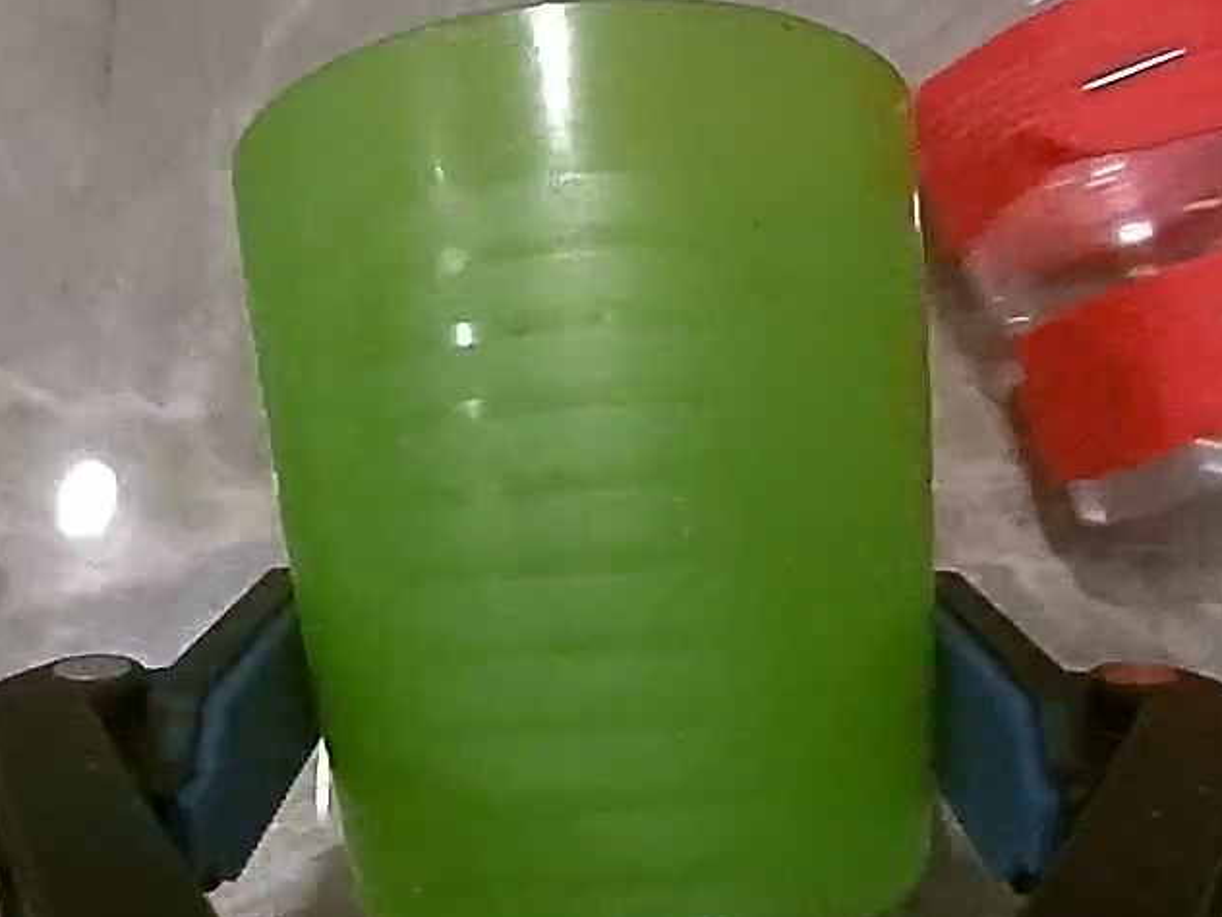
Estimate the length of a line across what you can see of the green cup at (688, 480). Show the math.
Real size ≈ 5.8 cm
Edges: (283, 512), (929, 462)
Size in pixels = sqrt((929 - 283)^2 + (512 - 462)^2) = 648 px
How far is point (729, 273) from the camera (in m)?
0.11
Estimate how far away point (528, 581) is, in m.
0.11
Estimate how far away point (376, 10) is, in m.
0.25
